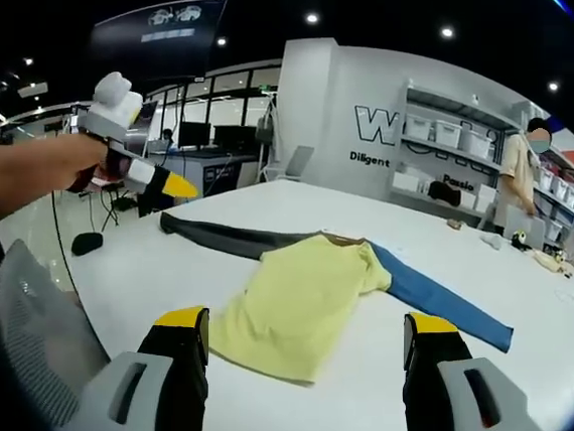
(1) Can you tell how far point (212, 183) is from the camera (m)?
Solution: 2.266 meters.
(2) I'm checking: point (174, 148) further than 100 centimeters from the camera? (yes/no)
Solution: Yes.
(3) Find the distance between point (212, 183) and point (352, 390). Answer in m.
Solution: 2.344 meters.
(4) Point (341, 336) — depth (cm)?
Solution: 25.6 centimeters.
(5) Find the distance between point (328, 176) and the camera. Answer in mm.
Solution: 2786 millimeters.
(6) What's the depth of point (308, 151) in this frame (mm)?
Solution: 2205 millimeters.
